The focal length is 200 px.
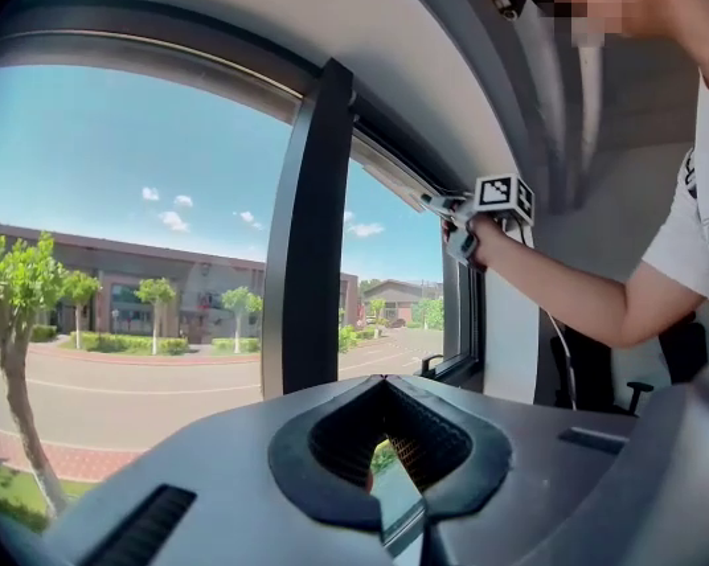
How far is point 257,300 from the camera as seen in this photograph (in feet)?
1.212

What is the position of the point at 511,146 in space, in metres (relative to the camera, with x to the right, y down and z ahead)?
(0.628, -0.574, 0.569)

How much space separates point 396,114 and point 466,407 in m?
0.764

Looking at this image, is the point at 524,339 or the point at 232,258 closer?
the point at 232,258

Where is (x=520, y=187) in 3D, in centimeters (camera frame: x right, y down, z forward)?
(24.8, -14.8, 22.2)

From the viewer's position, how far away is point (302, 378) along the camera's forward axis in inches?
11.45

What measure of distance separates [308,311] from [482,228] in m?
0.310

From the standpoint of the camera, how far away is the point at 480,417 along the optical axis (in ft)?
0.184

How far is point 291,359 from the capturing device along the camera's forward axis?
0.932ft

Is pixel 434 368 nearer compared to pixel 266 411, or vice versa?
pixel 266 411

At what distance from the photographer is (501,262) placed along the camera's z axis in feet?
0.890

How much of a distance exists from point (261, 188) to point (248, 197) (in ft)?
0.115

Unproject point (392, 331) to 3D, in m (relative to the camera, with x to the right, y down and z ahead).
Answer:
(0.121, 0.159, 0.634)

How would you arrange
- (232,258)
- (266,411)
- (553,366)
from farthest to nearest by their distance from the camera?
1. (553,366)
2. (232,258)
3. (266,411)

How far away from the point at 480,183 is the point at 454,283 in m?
0.771

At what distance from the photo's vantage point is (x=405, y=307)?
2.262 feet

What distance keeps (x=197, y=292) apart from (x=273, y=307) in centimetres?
14.6

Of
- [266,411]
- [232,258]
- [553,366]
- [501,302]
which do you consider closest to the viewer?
[266,411]

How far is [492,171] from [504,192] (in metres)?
0.733

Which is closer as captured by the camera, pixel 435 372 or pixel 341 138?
pixel 341 138

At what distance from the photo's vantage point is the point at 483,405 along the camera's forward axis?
0.063 m

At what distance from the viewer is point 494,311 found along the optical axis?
2.748 feet

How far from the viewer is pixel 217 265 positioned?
33.1 centimetres
